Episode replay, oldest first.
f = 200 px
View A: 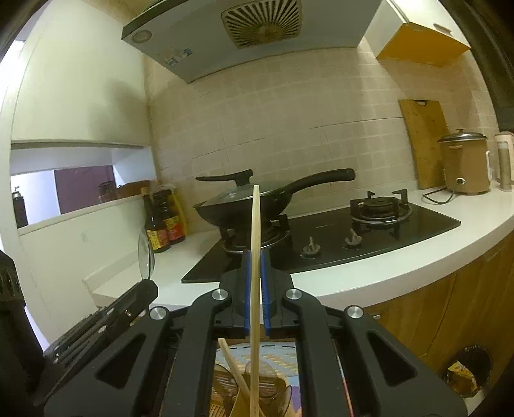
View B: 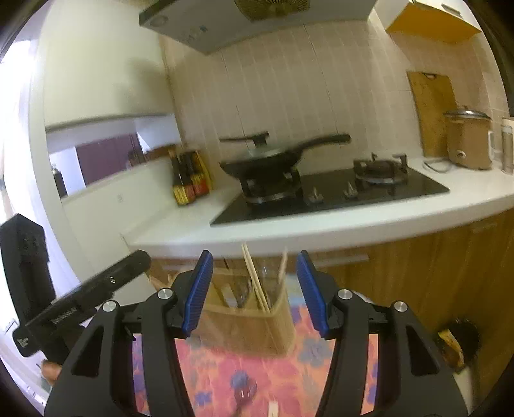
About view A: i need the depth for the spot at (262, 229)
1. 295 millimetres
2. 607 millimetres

2. 607 millimetres

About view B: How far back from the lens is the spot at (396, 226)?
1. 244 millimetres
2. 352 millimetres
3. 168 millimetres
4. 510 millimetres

2. 352 millimetres

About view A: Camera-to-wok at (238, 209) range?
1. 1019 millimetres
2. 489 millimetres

2. 489 millimetres

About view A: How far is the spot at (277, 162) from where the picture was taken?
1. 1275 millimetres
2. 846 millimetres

2. 846 millimetres

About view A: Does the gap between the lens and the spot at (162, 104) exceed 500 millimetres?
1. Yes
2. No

1. Yes

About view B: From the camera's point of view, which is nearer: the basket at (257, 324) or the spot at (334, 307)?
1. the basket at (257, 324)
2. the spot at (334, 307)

2. the spot at (334, 307)

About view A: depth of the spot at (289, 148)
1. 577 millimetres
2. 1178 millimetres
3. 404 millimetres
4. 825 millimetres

4. 825 millimetres

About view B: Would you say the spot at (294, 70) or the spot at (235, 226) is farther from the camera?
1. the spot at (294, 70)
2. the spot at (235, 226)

1. the spot at (294, 70)

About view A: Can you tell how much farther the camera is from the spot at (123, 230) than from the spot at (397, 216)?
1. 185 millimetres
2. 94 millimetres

1. 185 millimetres

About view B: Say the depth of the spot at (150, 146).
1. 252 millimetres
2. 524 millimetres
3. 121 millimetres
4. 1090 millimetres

4. 1090 millimetres

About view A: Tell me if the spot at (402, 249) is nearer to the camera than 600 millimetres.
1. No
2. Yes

2. Yes

